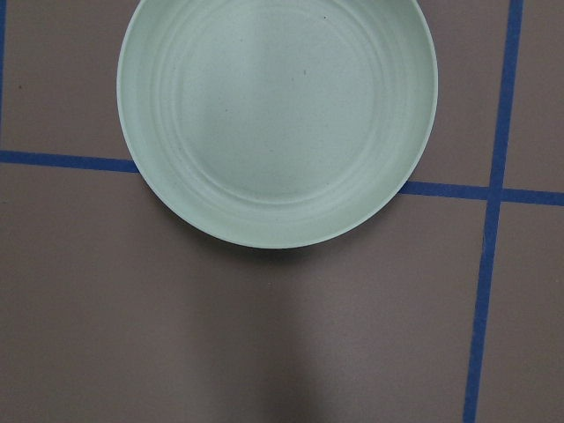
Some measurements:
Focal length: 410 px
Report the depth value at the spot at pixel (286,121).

31.6 centimetres

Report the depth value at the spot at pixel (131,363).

34.1 centimetres

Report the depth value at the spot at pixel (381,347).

32.6 centimetres

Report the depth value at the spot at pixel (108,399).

34.4 centimetres

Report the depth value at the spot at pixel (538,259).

31.3 centimetres

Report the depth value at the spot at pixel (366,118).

31.1 centimetres

